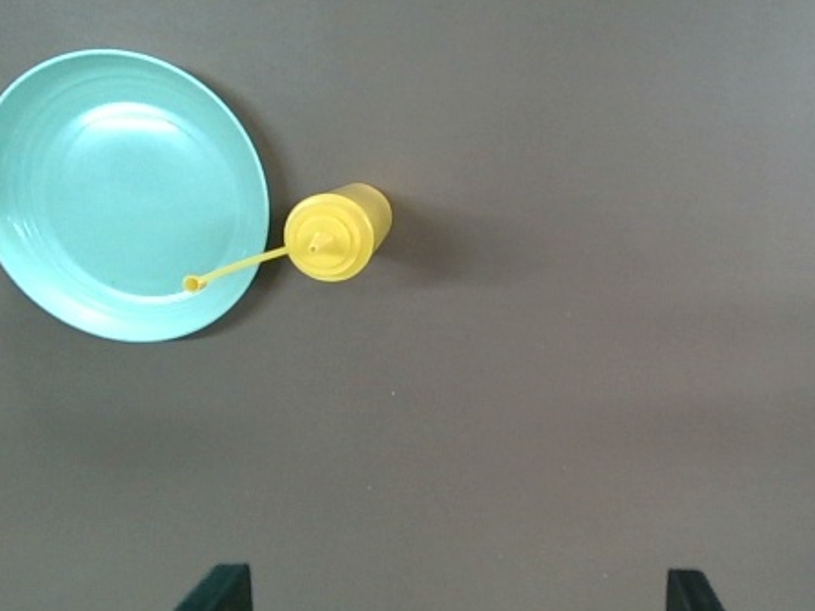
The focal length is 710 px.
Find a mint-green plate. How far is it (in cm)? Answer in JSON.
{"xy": [118, 178], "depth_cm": 49.9}
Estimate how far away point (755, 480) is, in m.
0.584
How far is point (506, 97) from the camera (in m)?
0.500
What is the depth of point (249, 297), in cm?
52.9
